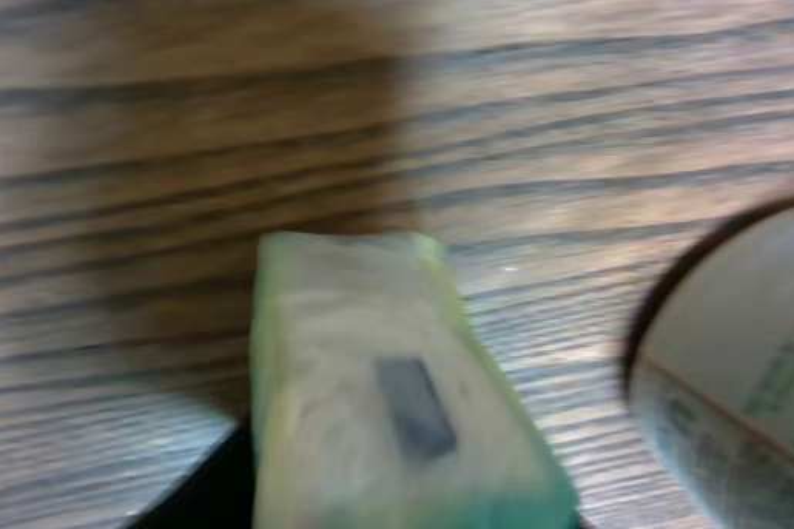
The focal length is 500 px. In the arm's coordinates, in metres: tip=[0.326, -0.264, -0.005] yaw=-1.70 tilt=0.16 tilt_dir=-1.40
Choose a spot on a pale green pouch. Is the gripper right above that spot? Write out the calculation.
Pale green pouch: at (400, 444)
Where the gripper would land: (351, 418)
Offset right in the picture ≈ 0.001 m
Offset up in the picture ≈ 0.024 m, ignoring height (the point only appears below the landing spot because of the viewpoint)
Picture right, in the arm's axes = (cos(yaw), sin(yaw)) = (cos(-1.70), sin(-1.70)) = (-0.129, -0.992)
Picture up, in the arm's axes = (-sin(yaw), cos(yaw)) = (0.992, -0.129)
Move = offset right × picture right + offset up × picture up = 0.001 × (-0.129, -0.992) + 0.024 × (0.992, -0.129) = (0.024, -0.004) m
New position = tip + move = (0.326, -0.264) + (0.024, -0.004) = (0.350, -0.268) m
Distance to move = √(0.024² + (-0.004)²) = 0.024 m
Lined up (within 0.02 m)? 0.024 ≥ 0.02, so no
